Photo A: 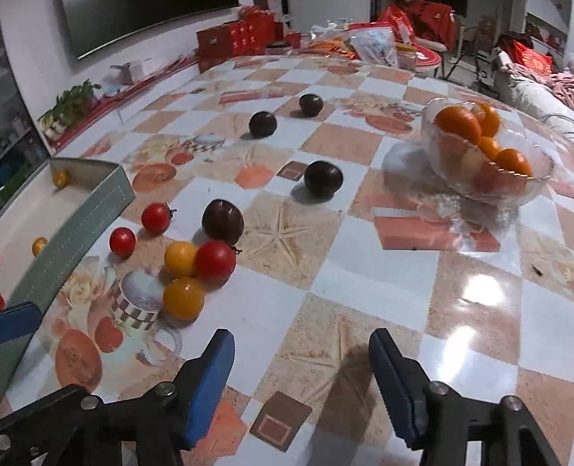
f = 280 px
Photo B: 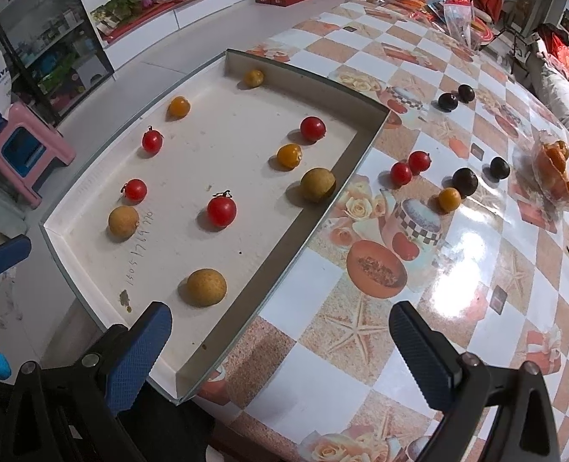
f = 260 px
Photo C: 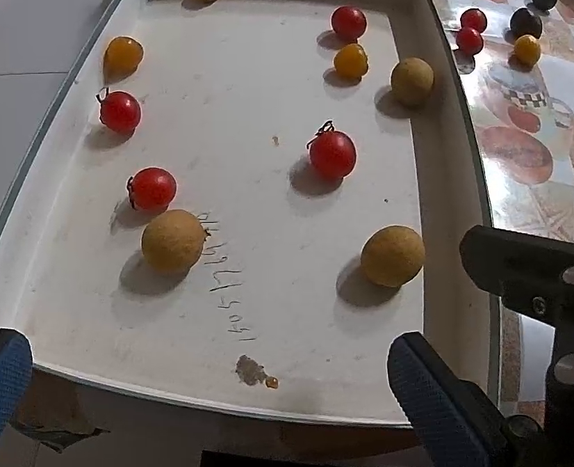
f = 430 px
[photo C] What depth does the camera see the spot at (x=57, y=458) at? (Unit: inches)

Somewhere near 24.2in.

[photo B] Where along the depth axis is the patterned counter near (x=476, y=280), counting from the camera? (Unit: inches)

Estimated at 7.3in.

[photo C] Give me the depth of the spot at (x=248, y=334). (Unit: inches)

I'd say 6.8in.

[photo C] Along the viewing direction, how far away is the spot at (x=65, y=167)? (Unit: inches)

Approximately 8.1in.

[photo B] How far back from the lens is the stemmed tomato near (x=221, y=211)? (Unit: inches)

Estimated at 7.2in.

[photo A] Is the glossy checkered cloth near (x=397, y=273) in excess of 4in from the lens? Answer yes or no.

Yes

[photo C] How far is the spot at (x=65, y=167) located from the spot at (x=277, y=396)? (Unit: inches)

Roughly 6.3in.

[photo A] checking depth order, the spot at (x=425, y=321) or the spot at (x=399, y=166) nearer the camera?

the spot at (x=425, y=321)

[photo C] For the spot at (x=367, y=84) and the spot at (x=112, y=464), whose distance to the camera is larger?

Farther: the spot at (x=112, y=464)

